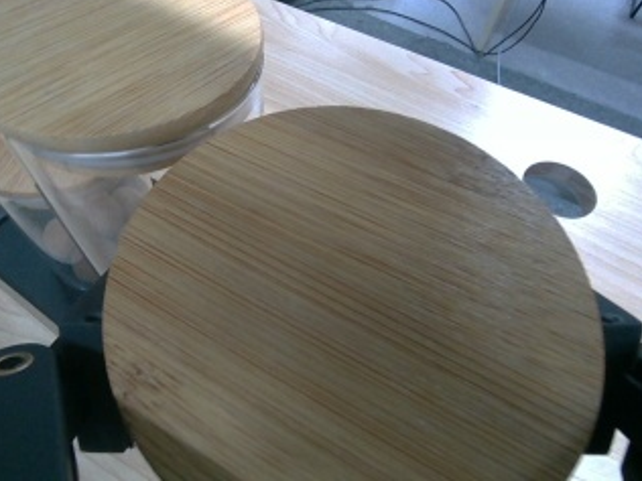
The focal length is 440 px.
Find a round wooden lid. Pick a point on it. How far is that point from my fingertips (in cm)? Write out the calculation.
Where the fingertips would meet: at (322, 263), depth ≈ 11.2 cm
Round wooden lid: at (352, 333), depth ≈ 6.2 cm
Ahead = object depth - fingertip depth = 6.2 - 11.2 = -5.0 cm
Right of the fingertips ≈ 0.0 cm
Down from the fingertips ≈ 0.7 cm
Straight-line distance = sqrt(ahead^2 + right^2 + down^2) = sqrt((-5.0)^2 + 0.0^2 + 0.7^2) = 5.0 cm
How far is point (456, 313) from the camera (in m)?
0.063
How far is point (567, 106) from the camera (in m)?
1.312
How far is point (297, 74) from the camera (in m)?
0.359
